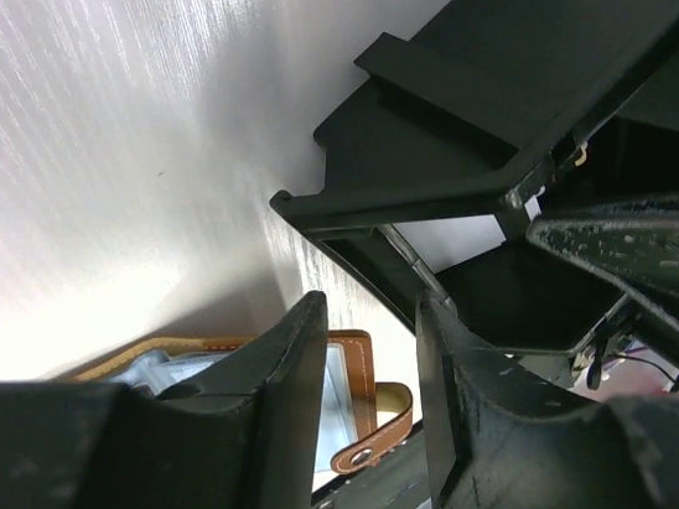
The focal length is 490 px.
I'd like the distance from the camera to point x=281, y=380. roughly 8.1 centimeters
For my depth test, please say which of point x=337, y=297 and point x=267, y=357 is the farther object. point x=337, y=297
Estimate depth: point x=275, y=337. roughly 10.4 centimeters
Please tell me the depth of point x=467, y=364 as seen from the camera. roughly 8.6 centimeters
